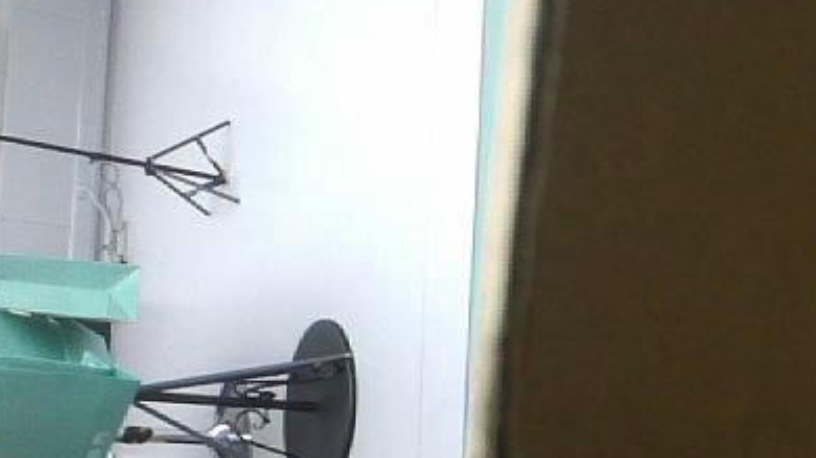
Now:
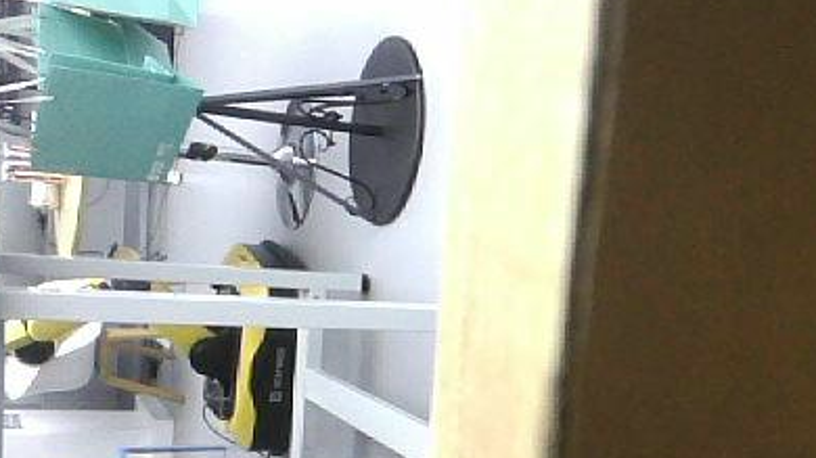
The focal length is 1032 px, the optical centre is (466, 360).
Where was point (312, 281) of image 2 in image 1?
out of view
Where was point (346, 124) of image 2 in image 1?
[280, 402]
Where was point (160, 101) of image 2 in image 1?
[97, 393]
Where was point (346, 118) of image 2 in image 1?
[280, 396]
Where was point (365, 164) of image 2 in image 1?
[300, 438]
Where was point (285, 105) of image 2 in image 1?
[220, 388]
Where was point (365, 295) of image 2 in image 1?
out of view
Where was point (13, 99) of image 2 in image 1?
out of view
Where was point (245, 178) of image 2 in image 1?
out of view
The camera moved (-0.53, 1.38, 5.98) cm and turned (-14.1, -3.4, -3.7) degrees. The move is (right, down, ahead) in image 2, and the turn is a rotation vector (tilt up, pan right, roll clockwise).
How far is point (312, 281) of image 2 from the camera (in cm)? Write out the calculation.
In image 1: out of view, so can't triangulate
Estimated depth ≈ 278.3 cm
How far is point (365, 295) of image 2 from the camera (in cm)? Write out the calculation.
In image 1: out of view, so can't triangulate
Estimated depth ≈ 279.4 cm
